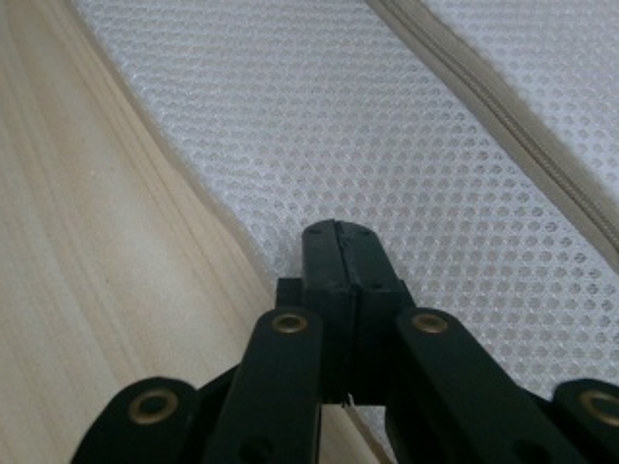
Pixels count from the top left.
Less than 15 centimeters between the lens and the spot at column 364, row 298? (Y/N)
Y

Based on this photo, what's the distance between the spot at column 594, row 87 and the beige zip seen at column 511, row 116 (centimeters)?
About 2.8 centimeters

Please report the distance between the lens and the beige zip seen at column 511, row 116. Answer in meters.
About 0.125 meters

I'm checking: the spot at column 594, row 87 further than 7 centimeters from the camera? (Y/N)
Y

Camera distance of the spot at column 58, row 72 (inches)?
About 5.1 inches

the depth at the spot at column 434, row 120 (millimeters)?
About 124 millimeters

